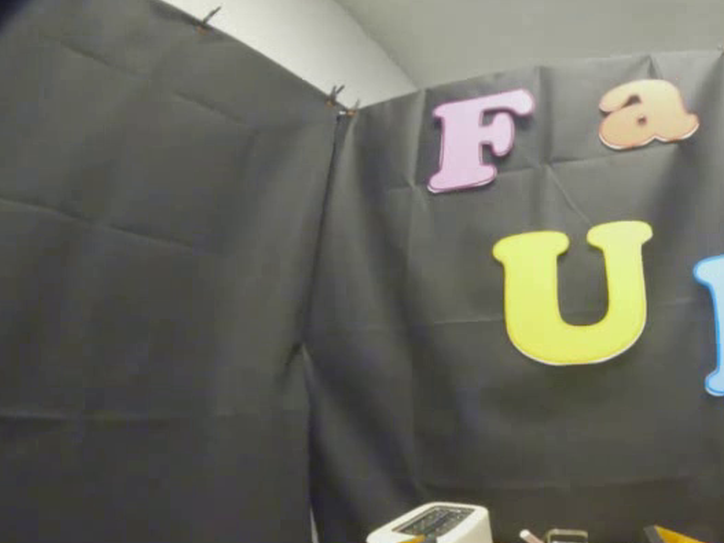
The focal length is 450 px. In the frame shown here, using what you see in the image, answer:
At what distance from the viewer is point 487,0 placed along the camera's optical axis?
6.825 ft

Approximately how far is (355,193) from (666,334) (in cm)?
97.1

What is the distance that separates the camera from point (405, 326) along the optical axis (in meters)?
1.07

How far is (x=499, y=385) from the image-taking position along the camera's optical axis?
88.9 centimetres

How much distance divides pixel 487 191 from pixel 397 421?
68.1 centimetres

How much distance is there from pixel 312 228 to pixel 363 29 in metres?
1.98

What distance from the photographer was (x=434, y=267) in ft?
3.53

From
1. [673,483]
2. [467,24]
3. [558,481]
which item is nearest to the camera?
[673,483]

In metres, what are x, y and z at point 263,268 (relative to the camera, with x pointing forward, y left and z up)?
(1.155, 0.267, 0.013)

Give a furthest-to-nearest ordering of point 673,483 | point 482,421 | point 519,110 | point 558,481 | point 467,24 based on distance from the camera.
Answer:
point 467,24, point 519,110, point 482,421, point 558,481, point 673,483

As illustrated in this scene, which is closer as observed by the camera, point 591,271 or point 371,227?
point 591,271

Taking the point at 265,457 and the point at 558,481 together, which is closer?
the point at 558,481

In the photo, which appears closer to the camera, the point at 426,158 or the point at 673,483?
the point at 673,483

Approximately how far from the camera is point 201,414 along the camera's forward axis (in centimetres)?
90.7

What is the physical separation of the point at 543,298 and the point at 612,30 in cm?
225.1

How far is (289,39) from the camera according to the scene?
1.93 meters

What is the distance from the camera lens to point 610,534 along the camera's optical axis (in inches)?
25.70

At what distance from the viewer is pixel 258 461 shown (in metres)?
0.95

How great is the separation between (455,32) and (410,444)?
261.4cm

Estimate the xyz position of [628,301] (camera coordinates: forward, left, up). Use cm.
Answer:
(77.3, -53.9, -6.4)

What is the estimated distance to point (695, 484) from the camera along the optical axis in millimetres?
581

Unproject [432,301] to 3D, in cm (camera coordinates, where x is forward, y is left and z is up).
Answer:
(104.9, -16.9, -8.3)

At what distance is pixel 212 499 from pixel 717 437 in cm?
110.0
